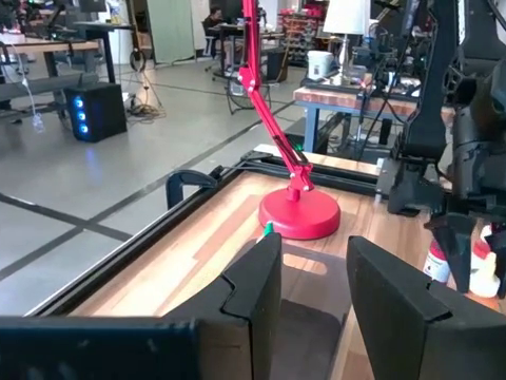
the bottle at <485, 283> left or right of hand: right
